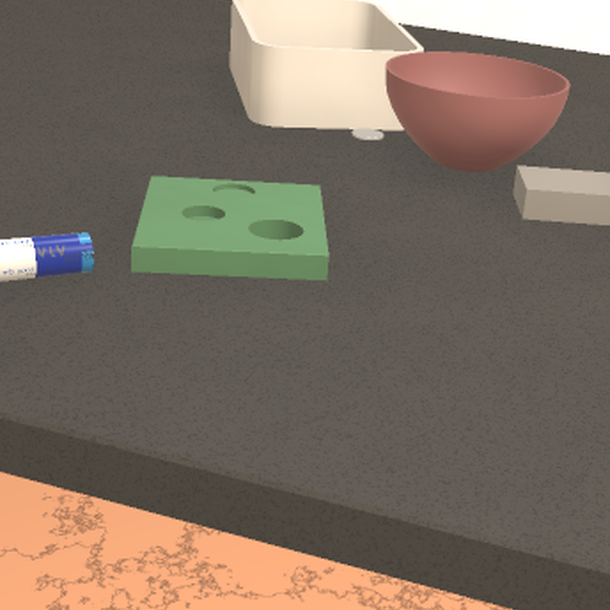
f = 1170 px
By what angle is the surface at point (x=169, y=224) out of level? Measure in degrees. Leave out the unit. 0
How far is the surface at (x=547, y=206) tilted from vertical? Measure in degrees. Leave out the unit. 0
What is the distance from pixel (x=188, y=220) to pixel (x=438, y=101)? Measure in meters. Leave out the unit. 0.208
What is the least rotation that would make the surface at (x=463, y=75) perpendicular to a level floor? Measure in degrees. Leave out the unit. 15
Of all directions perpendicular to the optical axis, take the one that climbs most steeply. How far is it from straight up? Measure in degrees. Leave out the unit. 25
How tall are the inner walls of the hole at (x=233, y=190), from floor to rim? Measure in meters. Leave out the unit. 0.003
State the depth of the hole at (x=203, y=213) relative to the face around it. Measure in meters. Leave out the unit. 0.007
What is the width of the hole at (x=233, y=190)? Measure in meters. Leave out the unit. 0.026
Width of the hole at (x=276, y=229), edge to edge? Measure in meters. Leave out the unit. 0.031
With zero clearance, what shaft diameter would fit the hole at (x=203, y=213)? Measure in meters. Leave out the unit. 0.025
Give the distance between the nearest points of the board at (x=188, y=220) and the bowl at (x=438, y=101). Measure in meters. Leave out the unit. 0.103
